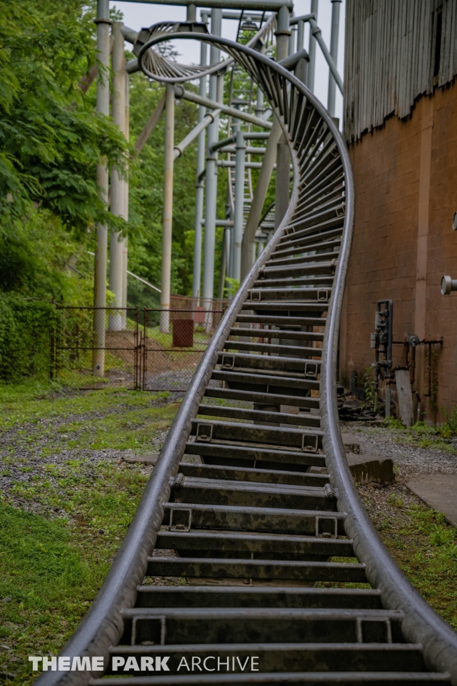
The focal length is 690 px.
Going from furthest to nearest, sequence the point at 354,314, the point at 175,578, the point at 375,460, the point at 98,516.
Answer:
1. the point at 354,314
2. the point at 375,460
3. the point at 98,516
4. the point at 175,578

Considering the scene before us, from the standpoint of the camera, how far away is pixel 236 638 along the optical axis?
8.02ft

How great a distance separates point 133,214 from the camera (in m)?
21.5

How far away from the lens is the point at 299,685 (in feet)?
6.89

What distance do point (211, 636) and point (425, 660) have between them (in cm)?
73

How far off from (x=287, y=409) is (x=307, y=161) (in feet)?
13.7

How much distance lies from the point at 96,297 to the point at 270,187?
2288 centimetres

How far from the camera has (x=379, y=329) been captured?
32.1 ft

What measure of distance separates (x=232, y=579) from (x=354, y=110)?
33.8ft

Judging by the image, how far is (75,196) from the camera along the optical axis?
39.8 feet

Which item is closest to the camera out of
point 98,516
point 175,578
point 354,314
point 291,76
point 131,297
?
point 175,578

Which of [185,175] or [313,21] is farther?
[185,175]

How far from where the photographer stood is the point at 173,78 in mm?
13805

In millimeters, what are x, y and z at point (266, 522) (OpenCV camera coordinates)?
(194, 919, 3523)

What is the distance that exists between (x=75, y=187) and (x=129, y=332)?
542cm

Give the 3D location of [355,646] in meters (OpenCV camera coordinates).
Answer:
(0.42, 1.00, 2.28)

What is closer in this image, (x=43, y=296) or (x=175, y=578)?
(x=175, y=578)

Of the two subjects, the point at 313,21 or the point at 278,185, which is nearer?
the point at 278,185

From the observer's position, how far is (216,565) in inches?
120

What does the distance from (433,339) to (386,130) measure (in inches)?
146

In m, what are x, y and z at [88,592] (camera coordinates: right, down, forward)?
(-0.74, 1.32, 3.64)

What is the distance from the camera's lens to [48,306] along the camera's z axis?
12.7 m

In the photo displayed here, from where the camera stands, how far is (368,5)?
11.3 metres
